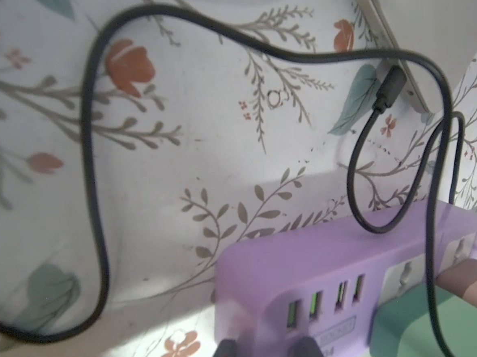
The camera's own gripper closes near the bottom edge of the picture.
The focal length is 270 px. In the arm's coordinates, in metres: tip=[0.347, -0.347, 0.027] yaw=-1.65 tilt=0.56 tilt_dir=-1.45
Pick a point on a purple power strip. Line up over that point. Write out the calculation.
Purple power strip: pixel (303, 260)
Going straight down, the gripper lands at: (274, 352)
Gap right in the picture ≈ 0.014 m
Gap up in the picture ≈ 0.028 m
Picture right, in the arm's axes = (cos(yaw), sin(yaw)) = (cos(-1.65), sin(-1.65)) = (-0.079, -0.997)
Picture up, in the arm's axes = (-sin(yaw), cos(yaw)) = (0.997, -0.079)
Move = gap right × picture right + gap up × picture up = 0.014 × (-0.079, -0.997) + 0.028 × (0.997, -0.079) = (0.027, -0.016) m
Goal = tip + move = (0.347, -0.347) + (0.027, -0.016) = (0.374, -0.363) m
Distance to move = √(0.027² + (-0.016)²) = 0.031 m
Lined up before moving (within 0.02 m)? 0.031 ≥ 0.02, so no
